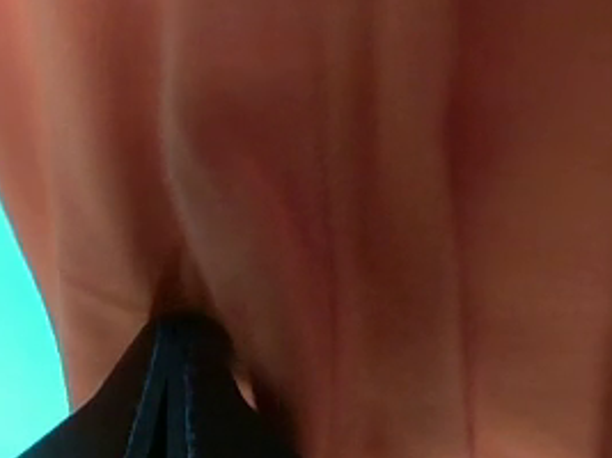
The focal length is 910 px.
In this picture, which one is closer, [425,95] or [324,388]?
[425,95]

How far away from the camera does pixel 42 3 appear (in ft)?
0.409

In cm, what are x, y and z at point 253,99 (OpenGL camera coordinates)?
(-0.7, 1.7, -11.9)

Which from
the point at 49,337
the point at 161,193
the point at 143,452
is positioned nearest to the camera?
the point at 143,452

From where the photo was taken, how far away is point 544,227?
116 mm

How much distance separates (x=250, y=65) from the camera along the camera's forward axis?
11.7 cm

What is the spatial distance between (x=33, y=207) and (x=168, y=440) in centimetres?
7.2

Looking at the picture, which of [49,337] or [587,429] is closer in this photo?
[587,429]

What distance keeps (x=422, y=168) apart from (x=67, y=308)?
7.0 cm

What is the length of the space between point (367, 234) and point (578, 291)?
0.028 m

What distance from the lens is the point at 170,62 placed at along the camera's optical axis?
120mm

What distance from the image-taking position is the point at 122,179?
0.436 ft

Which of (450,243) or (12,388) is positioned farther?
(12,388)

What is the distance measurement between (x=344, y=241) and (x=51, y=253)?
0.188 ft

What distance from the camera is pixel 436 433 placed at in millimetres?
138

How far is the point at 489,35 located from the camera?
0.106 meters

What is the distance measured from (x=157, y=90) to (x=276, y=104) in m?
0.019

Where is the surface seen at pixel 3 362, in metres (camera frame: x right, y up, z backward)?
(-0.065, -0.029, -0.190)

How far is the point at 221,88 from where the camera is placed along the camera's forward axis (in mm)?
118

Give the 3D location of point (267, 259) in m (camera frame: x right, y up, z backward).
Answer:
(-0.006, -0.004, -0.128)

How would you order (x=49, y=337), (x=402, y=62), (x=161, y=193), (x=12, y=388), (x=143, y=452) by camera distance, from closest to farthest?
(x=143, y=452) < (x=402, y=62) < (x=161, y=193) < (x=49, y=337) < (x=12, y=388)

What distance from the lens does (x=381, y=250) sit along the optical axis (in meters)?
0.125

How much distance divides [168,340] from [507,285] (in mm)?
47
